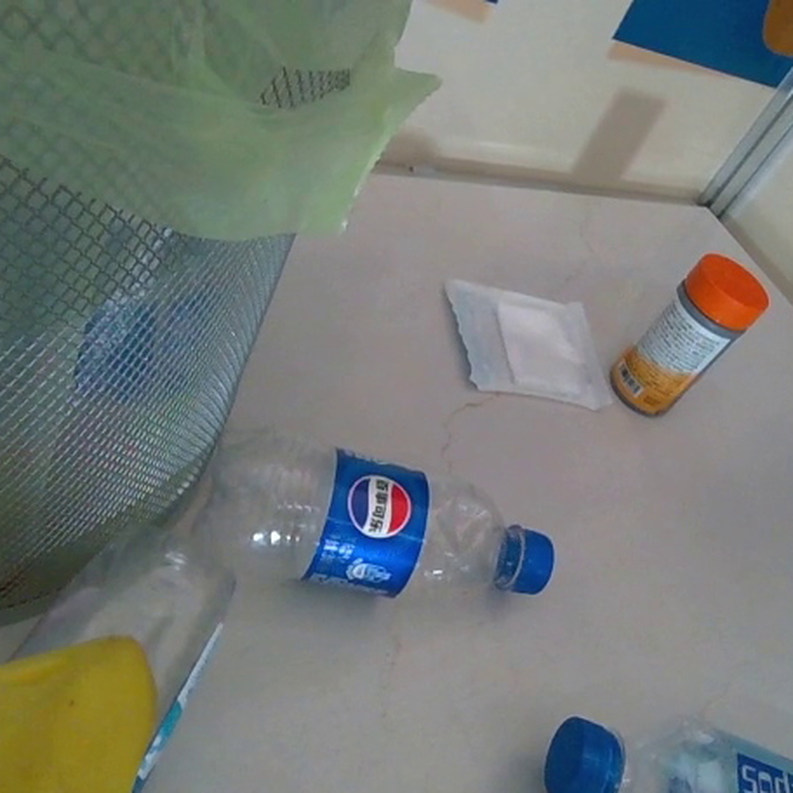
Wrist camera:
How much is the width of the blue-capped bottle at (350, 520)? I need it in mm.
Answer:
53 millimeters.
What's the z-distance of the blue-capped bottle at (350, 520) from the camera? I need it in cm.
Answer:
27.0 centimeters.
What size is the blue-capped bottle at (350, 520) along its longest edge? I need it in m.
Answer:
0.153 meters.
